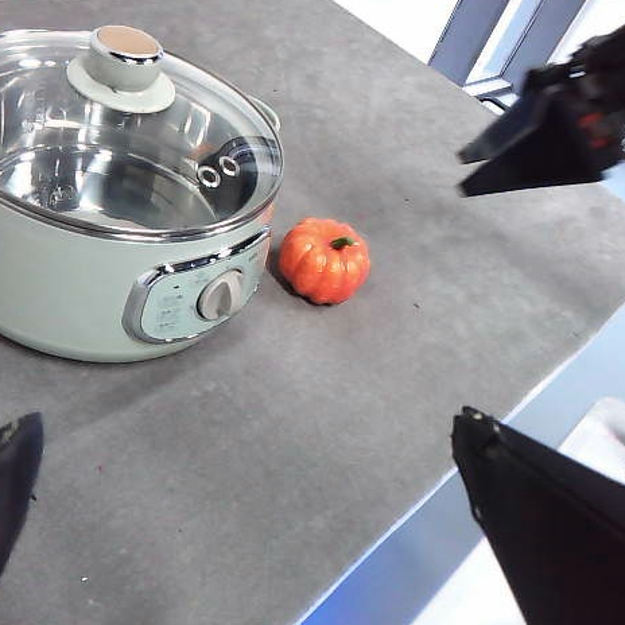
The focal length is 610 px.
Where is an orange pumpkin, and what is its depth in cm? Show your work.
Position in the image: (323, 252)
Edges: (292, 228), (354, 290)
Span in the image = √((354 − 292)² + (290 − 228)²) = 88 px
Real span ≈ 7.9 cm
Distance = focal length × real span ÷ span in the image = 610 × 7.9 ÷ 88 = 54.8 cm
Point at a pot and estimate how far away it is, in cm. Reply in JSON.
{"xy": [39, 181], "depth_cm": 47.3}
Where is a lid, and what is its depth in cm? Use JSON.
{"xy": [189, 160], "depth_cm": 52.2}
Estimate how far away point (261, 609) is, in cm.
36.0
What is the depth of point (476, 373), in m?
0.553
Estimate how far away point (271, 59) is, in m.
0.900
